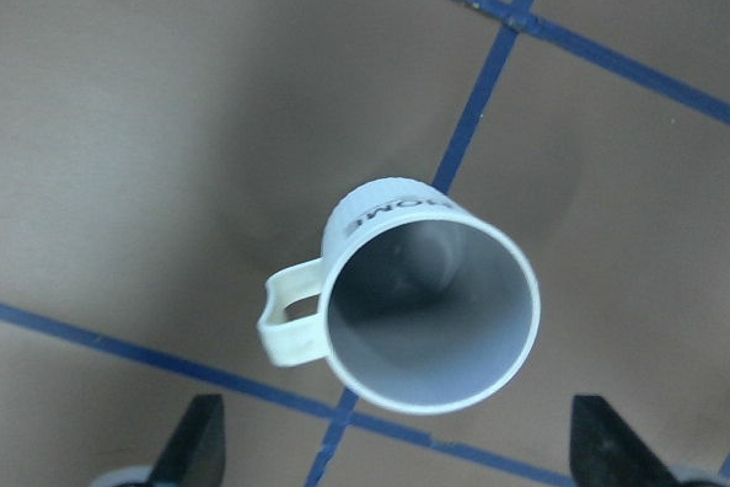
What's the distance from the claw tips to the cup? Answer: 5.7 inches
